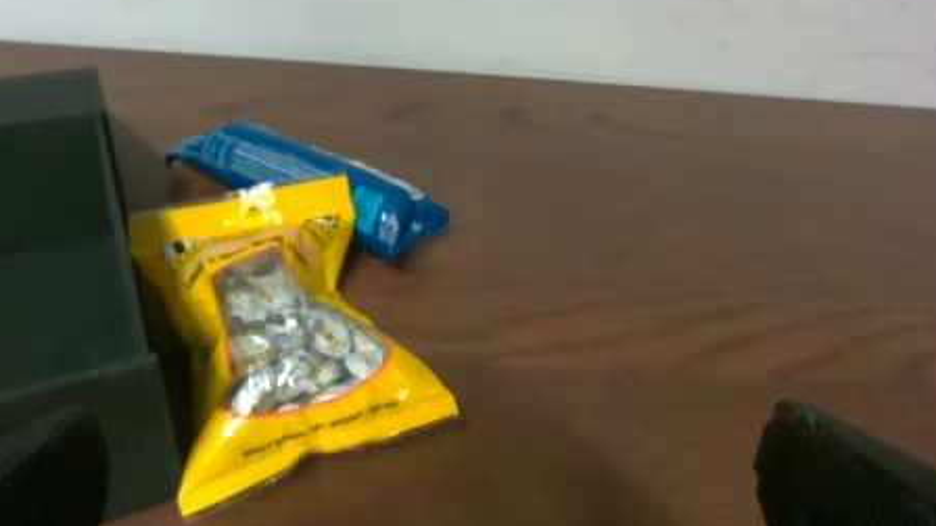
<question>With 20 centimeters more along my pointing direction, would I still be short of the dark blue snack packet near (x=245, y=155)?</question>
<answer>yes</answer>
<question>Is the dark blue snack packet near (x=245, y=155) sitting left or right of the fingertips?</question>
<answer>Left, as far as I can tell.</answer>
<question>remaining fingertip advance to the yellow bag near (x=310, y=385)?</question>
<answer>About 14.4 centimeters, forward only.</answer>
<question>Which way, and how far, should the hand shift sideways to be centered on the yellow bag near (x=310, y=385)?</question>
<answer>From here, 4.7 centimeters to the left.</answer>
